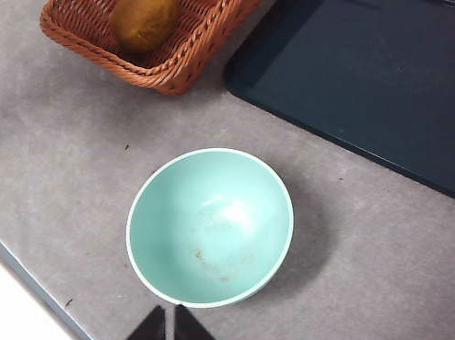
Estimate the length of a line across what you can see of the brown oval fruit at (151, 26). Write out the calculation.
Actual span ~ 6.2 cm
Opposite edges: (111, 26), (174, 26)
Apparent span = 174 - 111 = 63 px
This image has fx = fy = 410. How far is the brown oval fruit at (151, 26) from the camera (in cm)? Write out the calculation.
Distance = focal length * actual span / apparent span = 410 * 6.2 / 63 = 40.3 cm
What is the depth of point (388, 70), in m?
0.345
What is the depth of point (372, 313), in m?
0.287
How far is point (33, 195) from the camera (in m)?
0.426
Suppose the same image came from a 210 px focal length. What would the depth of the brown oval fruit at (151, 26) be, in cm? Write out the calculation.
Distance = focal length * actual span / apparent span = 210 * 6.2 / 63 = 20.7 cm
